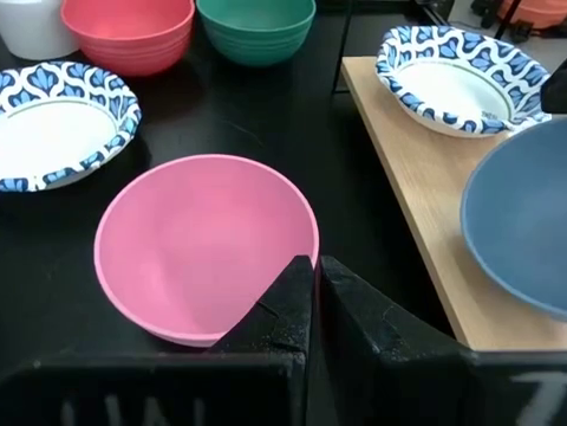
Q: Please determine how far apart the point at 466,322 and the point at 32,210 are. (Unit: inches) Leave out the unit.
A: 14.7
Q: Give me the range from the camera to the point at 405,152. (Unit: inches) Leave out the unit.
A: 14.6
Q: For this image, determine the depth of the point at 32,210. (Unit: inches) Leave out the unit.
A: 13.8
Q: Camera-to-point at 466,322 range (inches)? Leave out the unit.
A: 10.4
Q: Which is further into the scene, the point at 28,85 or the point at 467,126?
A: point at 28,85
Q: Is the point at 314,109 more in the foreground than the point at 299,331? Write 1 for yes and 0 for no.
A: 0
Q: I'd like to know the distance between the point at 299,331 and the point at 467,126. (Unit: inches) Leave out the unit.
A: 12.7
